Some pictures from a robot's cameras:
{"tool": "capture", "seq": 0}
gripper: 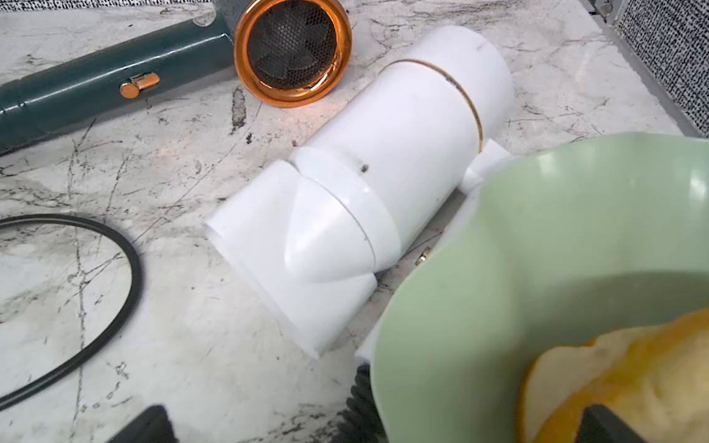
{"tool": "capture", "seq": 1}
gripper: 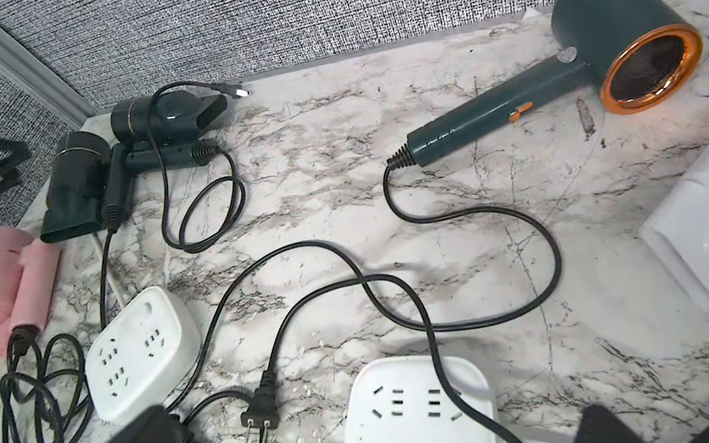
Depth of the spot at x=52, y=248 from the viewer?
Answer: 58.8 cm
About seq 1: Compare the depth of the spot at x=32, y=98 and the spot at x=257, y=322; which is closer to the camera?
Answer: the spot at x=257, y=322
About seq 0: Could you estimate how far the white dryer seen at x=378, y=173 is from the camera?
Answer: 16.7 cm
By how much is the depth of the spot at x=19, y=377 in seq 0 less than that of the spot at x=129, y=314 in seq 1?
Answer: 25.1 cm
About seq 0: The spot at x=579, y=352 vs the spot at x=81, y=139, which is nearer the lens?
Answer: the spot at x=579, y=352
